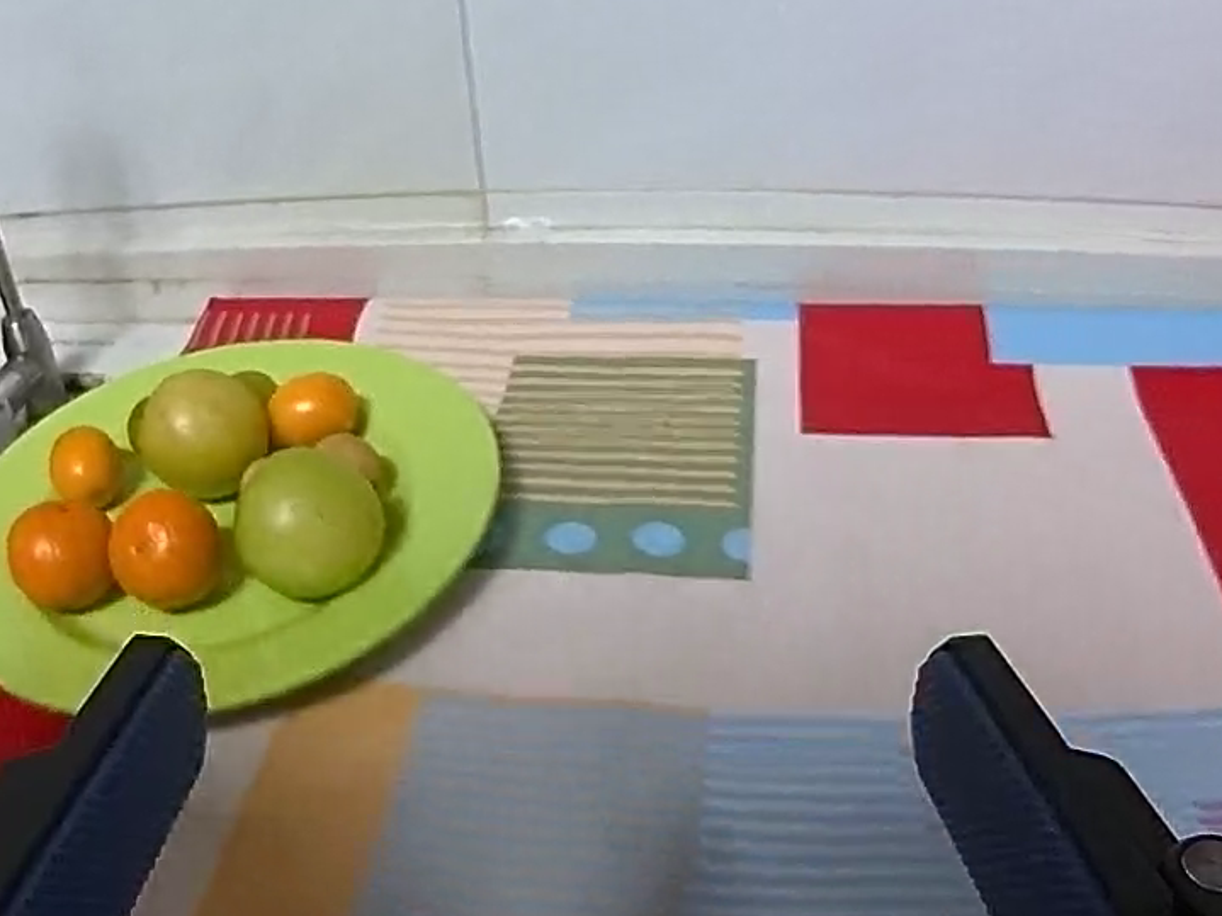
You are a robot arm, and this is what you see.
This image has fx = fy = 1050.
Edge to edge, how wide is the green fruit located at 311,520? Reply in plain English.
Best guess: 0.048m.
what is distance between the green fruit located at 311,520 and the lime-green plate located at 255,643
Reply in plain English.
They're about 0.045m apart.
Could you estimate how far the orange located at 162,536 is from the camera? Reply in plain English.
Looks like 0.328m.
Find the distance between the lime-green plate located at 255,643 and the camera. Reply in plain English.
Looks like 0.318m.
